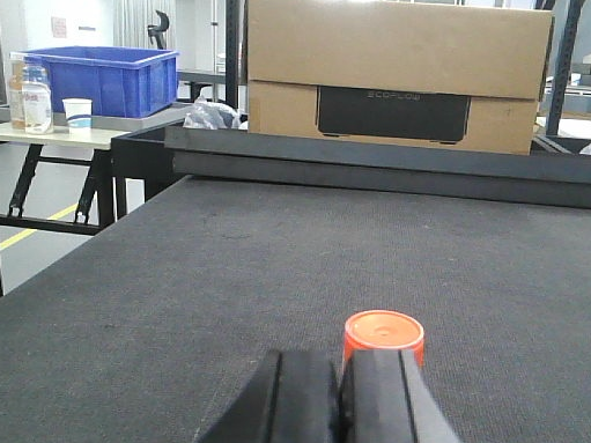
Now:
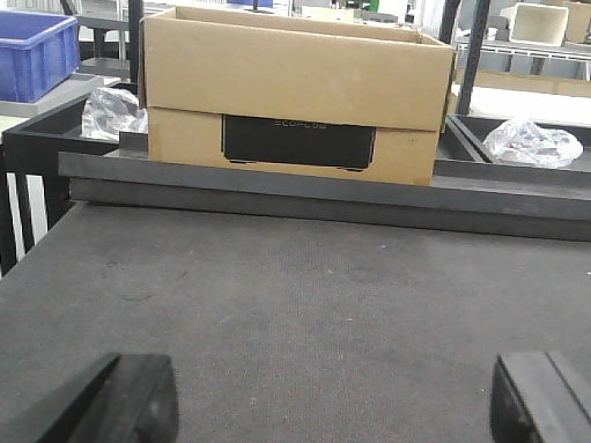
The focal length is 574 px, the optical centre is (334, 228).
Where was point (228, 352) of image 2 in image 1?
[328, 275]
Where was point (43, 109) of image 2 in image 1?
[147, 124]
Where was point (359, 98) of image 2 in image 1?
[453, 67]
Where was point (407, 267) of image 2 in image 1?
[509, 228]
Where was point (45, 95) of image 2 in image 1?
[149, 116]
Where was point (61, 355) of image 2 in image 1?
[168, 269]
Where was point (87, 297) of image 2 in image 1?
[190, 234]
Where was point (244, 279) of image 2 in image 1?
[340, 228]
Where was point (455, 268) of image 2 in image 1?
[561, 231]
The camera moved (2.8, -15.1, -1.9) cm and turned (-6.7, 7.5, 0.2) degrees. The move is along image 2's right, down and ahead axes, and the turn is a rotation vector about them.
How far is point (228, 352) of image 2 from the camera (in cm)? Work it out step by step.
Same point in image 1: (328, 275)
Lens distortion: small
Corrected for the turn = (328, 275) rotated by (6.7, -7.5, -0.2) degrees = (252, 208)
Parallax in y = 208 − 352 = -144 px
Pixels from centre = 208 − 228 = -20 px
Depth = (focal length × move down − pixels from centre × move ahead) / parallax = (574 × (-15.1) − (-20) × (-1.9)) / (-144) = (-8667.4 − 38) / (-144) = -8705.4 / (-144) = 60.5 cm
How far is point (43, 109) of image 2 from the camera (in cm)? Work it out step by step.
Same point in image 1: (147, 124)
Lens distortion: small
Corrected for the turn = (147, 124) rotated by (6.7, -7.5, -0.2) degrees = (52, 46)
Parallax in y = 46 − 109 = -63 px
Pixels from centre = 46 − 228 = -182 px
Depth = (focal length × move down − pixels from centre × move ahead) / parallax = (574 × (-15.1) − (-182) × (-1.9)) / (-63) = (-8667.4 − 345.8) / (-63) = -9013.2 / (-63) = 143.1 cm
